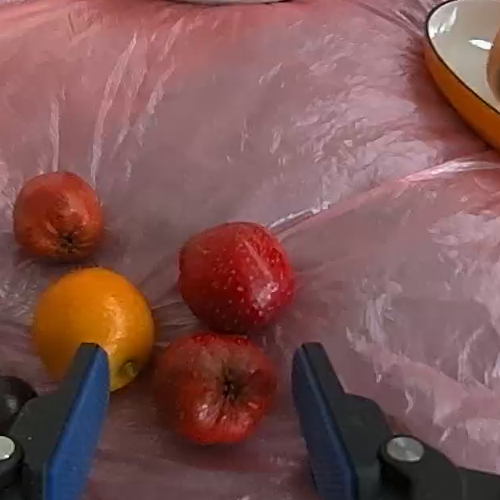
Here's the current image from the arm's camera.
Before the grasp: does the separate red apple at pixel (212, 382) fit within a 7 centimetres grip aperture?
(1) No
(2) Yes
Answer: 2
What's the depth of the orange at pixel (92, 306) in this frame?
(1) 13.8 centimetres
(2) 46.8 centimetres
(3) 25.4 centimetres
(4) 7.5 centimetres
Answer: 1
